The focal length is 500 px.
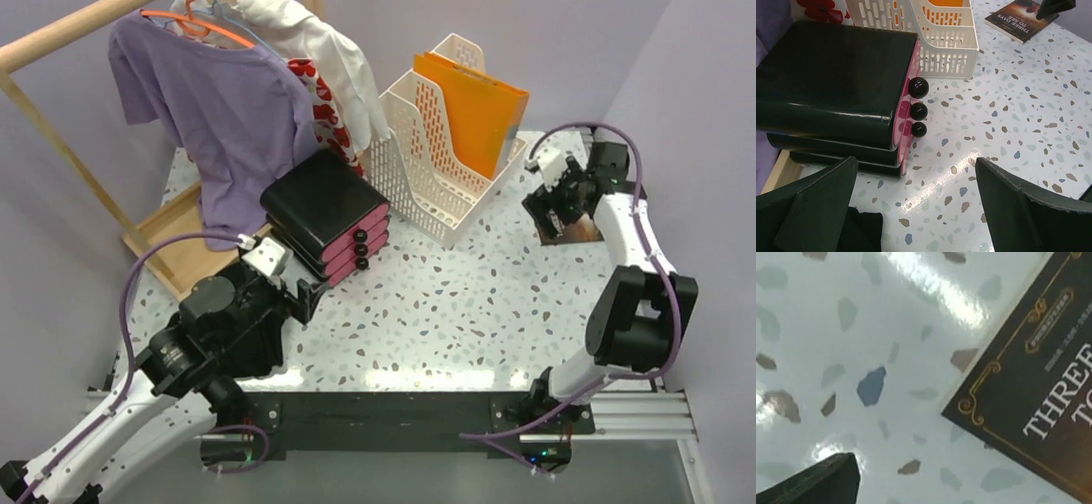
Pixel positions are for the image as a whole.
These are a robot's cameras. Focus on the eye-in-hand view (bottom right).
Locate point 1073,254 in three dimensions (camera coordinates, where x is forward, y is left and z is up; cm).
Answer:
(25.1, -7.8, 6.4)

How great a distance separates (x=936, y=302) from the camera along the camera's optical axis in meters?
0.256

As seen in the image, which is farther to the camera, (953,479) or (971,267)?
(953,479)

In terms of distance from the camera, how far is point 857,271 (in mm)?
249

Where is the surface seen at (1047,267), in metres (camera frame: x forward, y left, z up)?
(0.251, -0.063, 0.057)

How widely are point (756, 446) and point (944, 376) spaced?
0.100 meters

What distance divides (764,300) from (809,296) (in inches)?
0.80

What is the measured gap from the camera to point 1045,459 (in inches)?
10.71

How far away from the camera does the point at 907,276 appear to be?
252mm

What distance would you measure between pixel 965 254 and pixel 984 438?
9.6 cm

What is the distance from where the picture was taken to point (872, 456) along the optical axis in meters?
0.268

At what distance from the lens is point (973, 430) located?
0.868 ft

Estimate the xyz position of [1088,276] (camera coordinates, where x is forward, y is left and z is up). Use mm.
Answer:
(254, -87, 54)

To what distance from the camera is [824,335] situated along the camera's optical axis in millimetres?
253

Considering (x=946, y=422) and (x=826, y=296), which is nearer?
(x=826, y=296)

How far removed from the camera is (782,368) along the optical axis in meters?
0.254

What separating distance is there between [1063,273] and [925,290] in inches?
2.83

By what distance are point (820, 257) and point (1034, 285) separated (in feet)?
0.345

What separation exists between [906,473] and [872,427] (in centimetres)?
3.2

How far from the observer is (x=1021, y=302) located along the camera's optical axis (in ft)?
0.831

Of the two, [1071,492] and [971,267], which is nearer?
[971,267]
